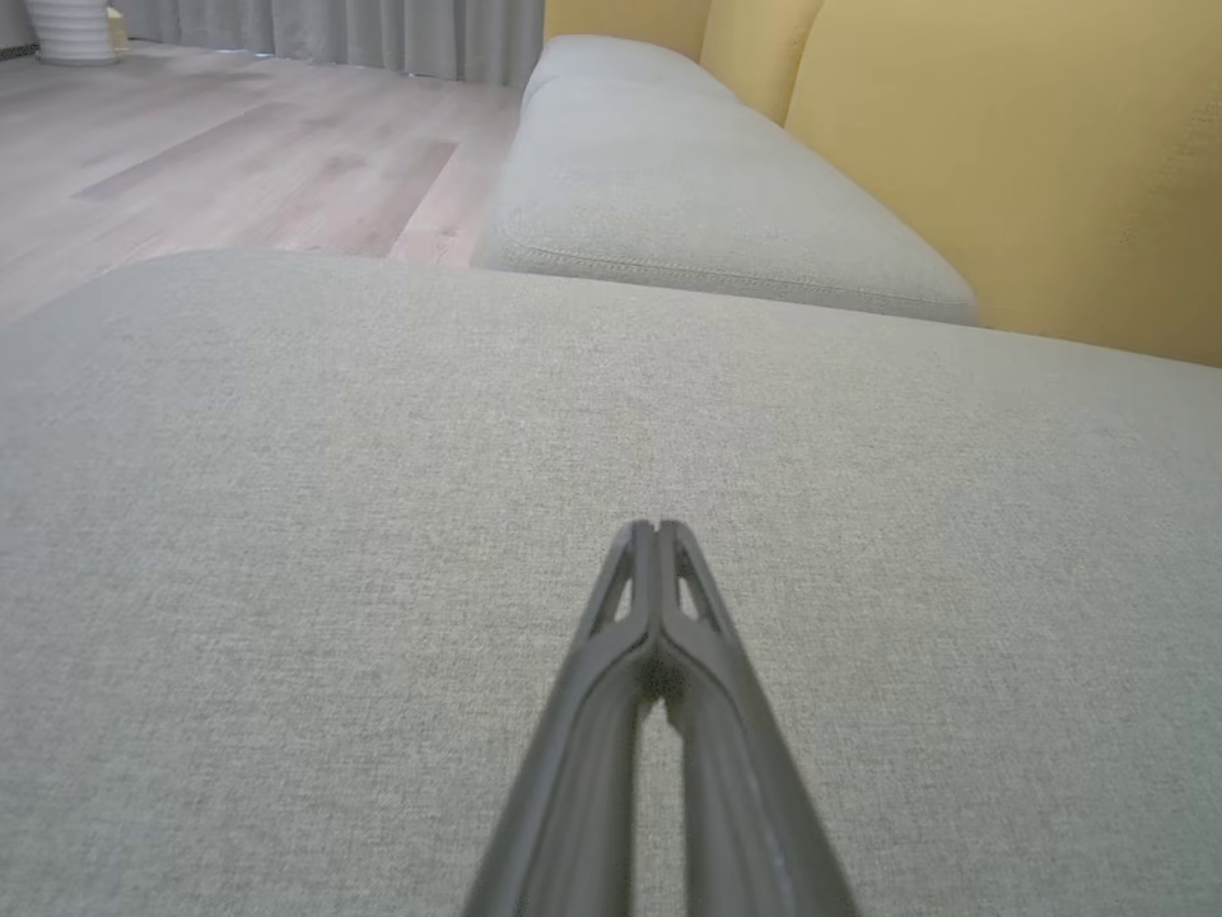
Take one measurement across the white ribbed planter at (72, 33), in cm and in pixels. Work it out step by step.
Physical size ≈ 25.7 cm
Edges: (37, 33), (110, 33)
Size in pixels = 110 - 37 = 73 px
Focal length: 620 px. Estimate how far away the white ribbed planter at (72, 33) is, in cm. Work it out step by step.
Distance = focal length * physical size / size in pixels = 620 * 25.7 / 73 = 218.3 cm
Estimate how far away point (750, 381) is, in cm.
33.6
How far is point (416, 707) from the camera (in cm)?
17.8
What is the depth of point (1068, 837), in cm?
18.0
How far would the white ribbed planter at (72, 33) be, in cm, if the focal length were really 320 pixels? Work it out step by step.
Distance = focal length * physical size / size in pixels = 320 * 25.7 / 73 = 112.7 cm
